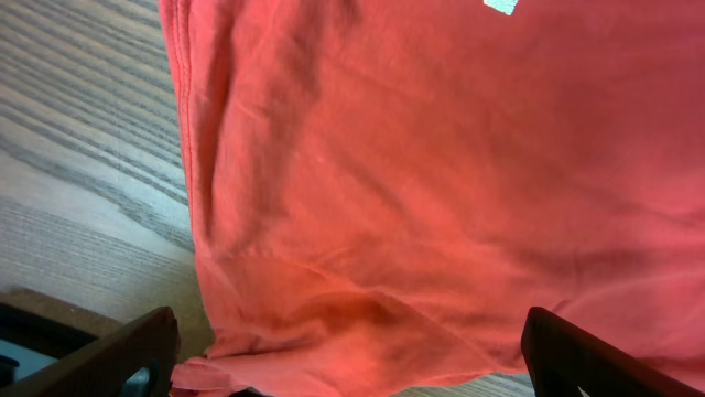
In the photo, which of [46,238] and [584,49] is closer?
[584,49]

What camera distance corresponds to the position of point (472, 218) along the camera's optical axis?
0.199m

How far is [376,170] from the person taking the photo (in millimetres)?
195

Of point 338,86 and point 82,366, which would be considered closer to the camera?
point 82,366

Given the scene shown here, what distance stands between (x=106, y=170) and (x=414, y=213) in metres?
0.182

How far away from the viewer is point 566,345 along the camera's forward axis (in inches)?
3.01

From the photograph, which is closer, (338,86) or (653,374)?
(653,374)

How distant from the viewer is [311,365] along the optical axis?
0.789ft

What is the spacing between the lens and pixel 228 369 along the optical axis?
0.786 ft

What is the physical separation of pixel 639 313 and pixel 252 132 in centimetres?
24.7

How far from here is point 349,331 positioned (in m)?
0.229

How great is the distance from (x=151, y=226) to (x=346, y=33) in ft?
0.529

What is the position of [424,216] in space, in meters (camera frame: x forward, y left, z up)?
(0.201, -0.040, -0.010)

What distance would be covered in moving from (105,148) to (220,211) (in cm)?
7.5

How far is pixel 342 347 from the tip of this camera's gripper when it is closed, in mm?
152

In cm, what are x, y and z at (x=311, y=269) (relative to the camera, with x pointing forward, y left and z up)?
(21.8, 2.5, -4.3)

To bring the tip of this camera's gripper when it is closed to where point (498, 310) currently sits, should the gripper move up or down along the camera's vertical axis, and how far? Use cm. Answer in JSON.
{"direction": "down", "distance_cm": 3.4}

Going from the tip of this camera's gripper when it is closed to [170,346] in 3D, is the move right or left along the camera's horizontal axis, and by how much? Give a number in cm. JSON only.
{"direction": "left", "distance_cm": 4.7}

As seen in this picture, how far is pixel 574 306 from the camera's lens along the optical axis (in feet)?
0.692

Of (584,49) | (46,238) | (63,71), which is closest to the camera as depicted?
(584,49)

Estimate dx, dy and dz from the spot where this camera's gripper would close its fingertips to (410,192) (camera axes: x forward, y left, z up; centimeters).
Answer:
(10.2, -3.2, 3.7)

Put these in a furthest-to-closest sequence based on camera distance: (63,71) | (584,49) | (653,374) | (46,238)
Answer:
(46,238) → (63,71) → (584,49) → (653,374)

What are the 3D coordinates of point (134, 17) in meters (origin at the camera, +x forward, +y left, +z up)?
(0.181, 0.111, 0.093)

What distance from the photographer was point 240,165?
7.90 inches

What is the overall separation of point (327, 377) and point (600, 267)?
0.602 ft

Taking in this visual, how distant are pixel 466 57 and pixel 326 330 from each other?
0.178 m

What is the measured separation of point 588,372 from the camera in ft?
0.230
